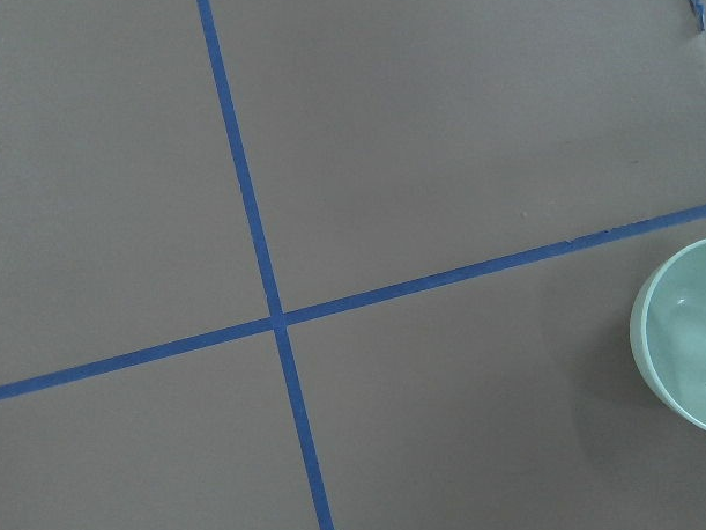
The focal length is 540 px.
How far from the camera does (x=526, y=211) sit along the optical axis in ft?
1.394

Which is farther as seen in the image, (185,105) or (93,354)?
(185,105)

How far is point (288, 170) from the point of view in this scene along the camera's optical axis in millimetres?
427

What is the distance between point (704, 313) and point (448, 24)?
0.306 m

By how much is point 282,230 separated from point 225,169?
6.7cm

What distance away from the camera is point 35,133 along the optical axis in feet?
1.405

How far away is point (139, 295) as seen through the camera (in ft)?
1.350

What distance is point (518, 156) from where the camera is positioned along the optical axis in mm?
431

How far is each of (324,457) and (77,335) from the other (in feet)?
0.679

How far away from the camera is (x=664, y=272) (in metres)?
0.367

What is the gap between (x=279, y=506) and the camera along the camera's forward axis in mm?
391

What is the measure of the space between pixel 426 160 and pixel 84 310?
0.289 meters

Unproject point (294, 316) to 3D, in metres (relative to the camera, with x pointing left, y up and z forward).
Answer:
(0.045, -0.039, 0.411)

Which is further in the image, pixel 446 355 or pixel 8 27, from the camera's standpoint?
pixel 8 27

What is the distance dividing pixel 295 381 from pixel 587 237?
253 mm

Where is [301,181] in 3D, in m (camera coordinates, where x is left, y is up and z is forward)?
(0.041, 0.066, 0.426)

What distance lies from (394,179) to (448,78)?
98mm

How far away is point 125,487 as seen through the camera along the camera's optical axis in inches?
15.42

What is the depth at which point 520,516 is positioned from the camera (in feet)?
1.287

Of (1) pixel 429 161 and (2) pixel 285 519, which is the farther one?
(1) pixel 429 161

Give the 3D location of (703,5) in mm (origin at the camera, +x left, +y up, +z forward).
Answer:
(-298, 221, 452)
